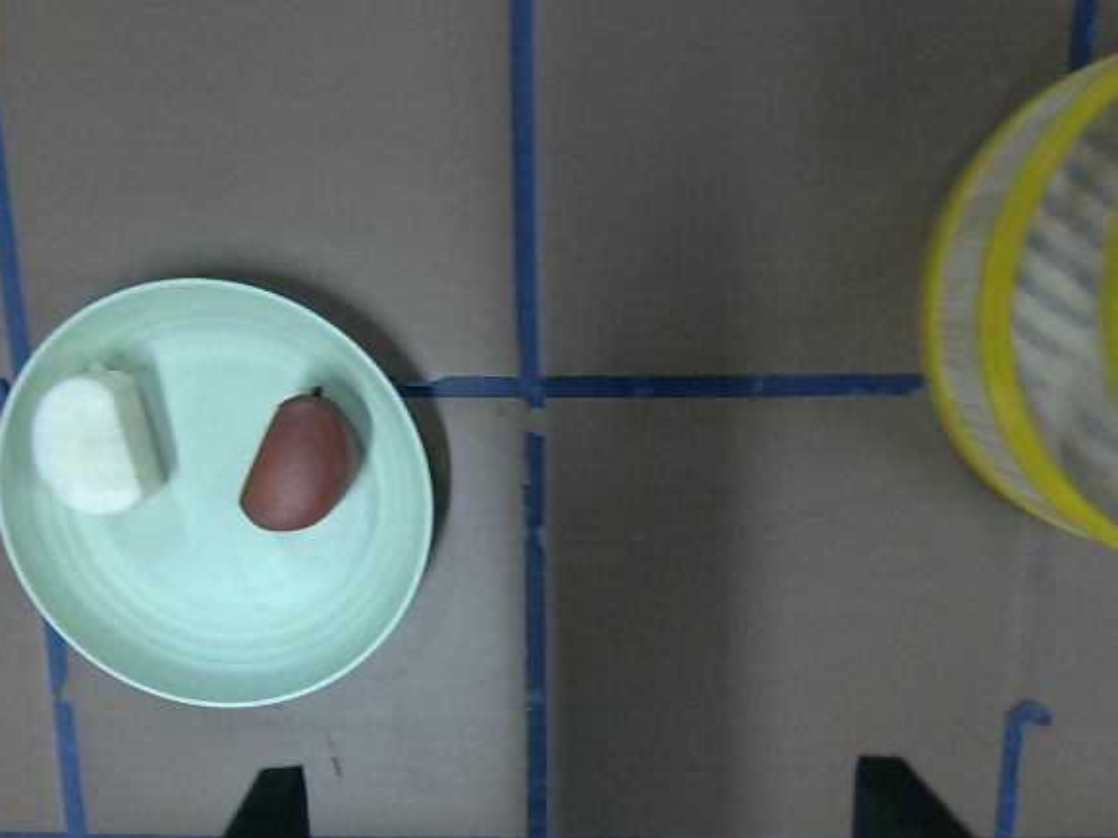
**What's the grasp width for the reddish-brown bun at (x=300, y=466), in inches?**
2

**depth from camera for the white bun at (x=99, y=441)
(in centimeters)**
40

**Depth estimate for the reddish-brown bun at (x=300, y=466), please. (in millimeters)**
395

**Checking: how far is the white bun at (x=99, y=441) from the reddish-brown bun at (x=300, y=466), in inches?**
4

